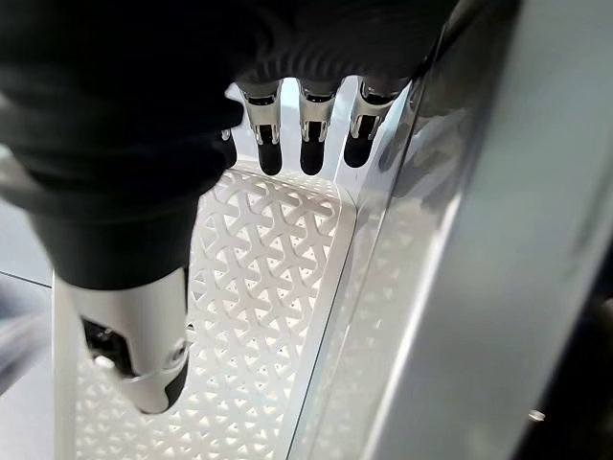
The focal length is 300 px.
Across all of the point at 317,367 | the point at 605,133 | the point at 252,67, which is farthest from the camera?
the point at 317,367

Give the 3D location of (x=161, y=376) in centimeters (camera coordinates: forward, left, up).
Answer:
(8.8, 3.7, -3.8)

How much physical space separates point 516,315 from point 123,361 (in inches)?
4.92

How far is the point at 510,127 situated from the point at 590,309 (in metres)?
0.067

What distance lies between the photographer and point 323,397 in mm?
203

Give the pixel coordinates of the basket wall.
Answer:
[260, 288]

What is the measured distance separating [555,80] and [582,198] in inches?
1.46

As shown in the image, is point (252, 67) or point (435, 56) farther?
point (435, 56)

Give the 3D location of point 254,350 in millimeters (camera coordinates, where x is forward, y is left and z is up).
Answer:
(222, 27, -78)

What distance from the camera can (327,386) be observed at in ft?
0.661

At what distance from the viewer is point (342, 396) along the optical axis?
0.174m

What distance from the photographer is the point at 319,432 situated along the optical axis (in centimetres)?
19.9

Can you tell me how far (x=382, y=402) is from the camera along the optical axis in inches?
4.94

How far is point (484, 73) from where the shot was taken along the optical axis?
93 millimetres

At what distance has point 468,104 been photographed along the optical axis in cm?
9.8

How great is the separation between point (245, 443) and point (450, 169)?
0.835ft

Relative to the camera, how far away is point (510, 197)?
98 millimetres

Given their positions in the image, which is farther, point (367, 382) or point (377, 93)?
point (367, 382)
